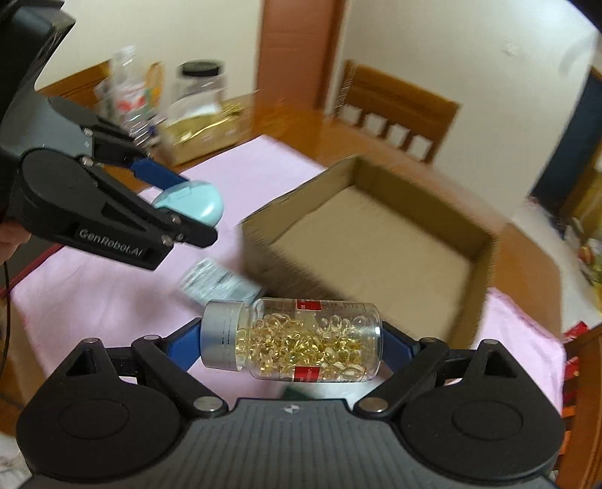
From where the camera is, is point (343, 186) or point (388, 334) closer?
point (388, 334)

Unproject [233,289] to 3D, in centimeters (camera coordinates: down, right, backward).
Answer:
(3.3, -6.3, -29.1)

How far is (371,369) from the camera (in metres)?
0.119

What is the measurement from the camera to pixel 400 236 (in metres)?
0.388

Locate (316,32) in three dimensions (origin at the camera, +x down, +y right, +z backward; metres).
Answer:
(-1.665, 0.173, -1.567)

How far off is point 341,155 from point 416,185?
209mm

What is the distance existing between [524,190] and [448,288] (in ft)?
6.280

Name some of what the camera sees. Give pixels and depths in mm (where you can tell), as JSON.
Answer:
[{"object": "flat barcoded plastic case", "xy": [214, 282], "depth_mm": 295}, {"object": "clear plastic pill bottle", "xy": [301, 340]}]

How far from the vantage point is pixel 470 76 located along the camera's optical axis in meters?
1.281

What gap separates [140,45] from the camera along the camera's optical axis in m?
0.795

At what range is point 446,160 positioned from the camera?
179.9cm

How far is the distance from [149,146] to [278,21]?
1515mm

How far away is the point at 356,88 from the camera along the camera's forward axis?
765 mm

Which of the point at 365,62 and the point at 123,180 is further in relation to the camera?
the point at 365,62

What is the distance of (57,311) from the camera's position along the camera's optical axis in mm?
252

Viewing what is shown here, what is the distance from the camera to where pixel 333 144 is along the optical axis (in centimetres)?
56.6

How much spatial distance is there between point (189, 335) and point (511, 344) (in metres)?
0.413

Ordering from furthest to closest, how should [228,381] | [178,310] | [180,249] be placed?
[180,249] > [178,310] > [228,381]
